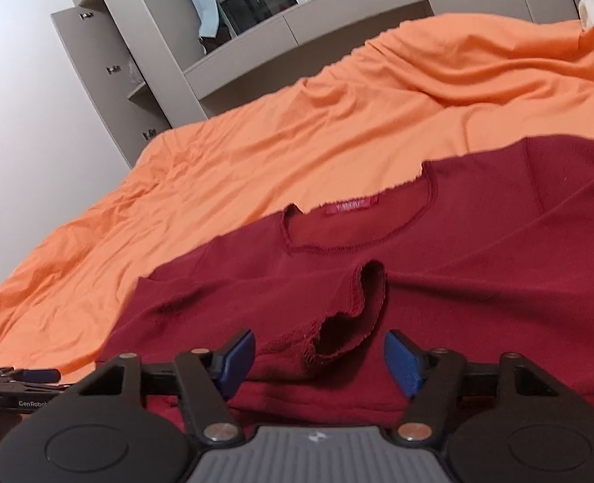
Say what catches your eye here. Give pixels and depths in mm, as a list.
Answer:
- folded sleeve cuff (346, 321): 165 mm

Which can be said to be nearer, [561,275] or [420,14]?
[561,275]

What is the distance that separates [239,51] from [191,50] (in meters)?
0.47

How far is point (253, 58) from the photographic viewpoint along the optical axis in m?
1.56

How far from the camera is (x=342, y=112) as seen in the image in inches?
25.36

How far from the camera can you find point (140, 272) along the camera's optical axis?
0.50 metres

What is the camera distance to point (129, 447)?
46mm

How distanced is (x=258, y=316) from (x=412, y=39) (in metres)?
0.62

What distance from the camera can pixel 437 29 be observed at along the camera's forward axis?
0.51 m

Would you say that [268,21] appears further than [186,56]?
No

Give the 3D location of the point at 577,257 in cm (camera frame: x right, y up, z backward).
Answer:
(15.5, -0.7, -13.4)

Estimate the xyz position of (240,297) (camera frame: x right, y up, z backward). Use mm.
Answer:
(-48, -47, -274)

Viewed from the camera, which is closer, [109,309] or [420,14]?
[109,309]

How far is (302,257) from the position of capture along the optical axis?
11.85 inches

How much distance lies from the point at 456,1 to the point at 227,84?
137.2cm

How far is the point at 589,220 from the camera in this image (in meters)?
0.14

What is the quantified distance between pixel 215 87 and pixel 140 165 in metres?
0.80

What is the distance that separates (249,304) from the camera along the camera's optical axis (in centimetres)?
25.3
